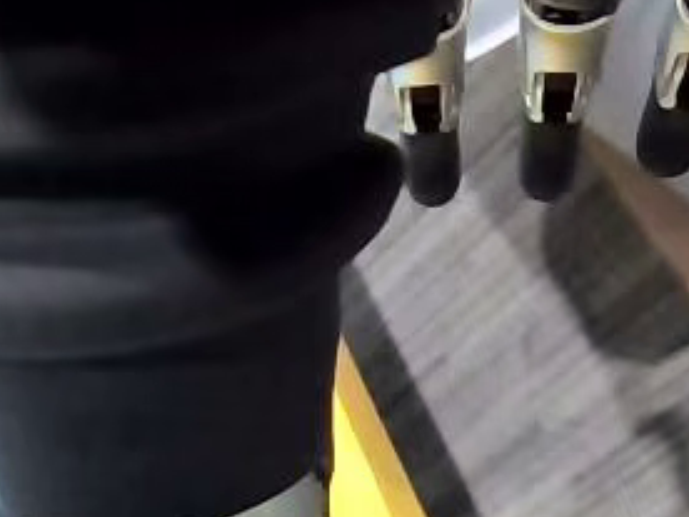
Checking: how far is pixel (x=383, y=348) from my camera right now? (in cm) Number only. -> 85.0
Say the depth of pixel (x=403, y=403). (in cm) Number only. -> 80.8
Pixel (x=527, y=460) — depth? (in cm) Number only. -> 69.0
